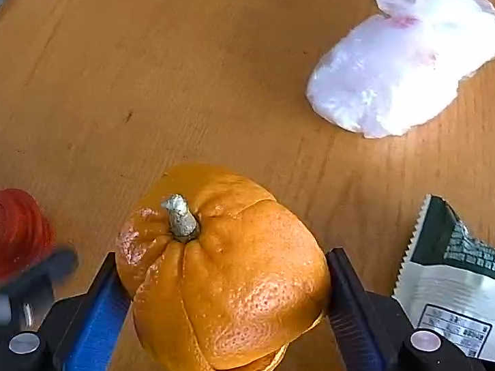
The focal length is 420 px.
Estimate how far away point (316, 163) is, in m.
0.177
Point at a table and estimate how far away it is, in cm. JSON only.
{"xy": [193, 5], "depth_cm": 23.0}
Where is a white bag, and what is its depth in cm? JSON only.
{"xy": [404, 66], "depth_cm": 15.2}
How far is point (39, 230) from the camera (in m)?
0.173
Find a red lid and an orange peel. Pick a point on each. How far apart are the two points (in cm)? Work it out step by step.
Red lid: at (7, 233), depth ≈ 16.3 cm
Orange peel: at (223, 277), depth ≈ 9.1 cm
Difference in the image plane ≈ 9.4 cm
Depth difference = 16.3 − 9.1 = 7.2 cm
Distance = √(difference in the image plane² + depth difference²) = √(9.4² + 7.2²) = 11.8 cm
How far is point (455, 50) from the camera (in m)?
0.148
